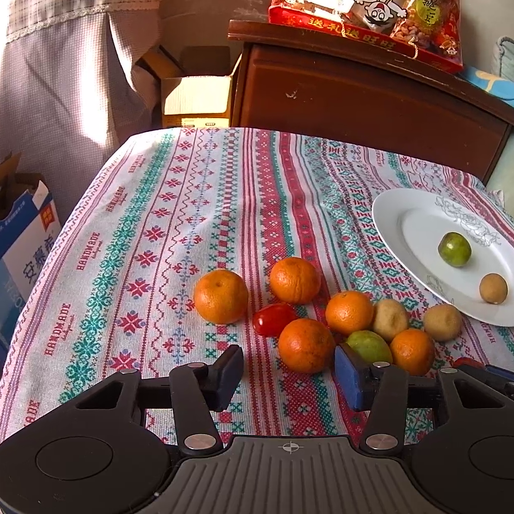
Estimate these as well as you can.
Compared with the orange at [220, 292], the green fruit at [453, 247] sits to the right in the photo.
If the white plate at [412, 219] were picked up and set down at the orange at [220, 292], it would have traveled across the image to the left.
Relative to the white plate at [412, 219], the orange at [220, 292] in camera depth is closer.
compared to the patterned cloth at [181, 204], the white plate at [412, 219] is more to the right in this shot.
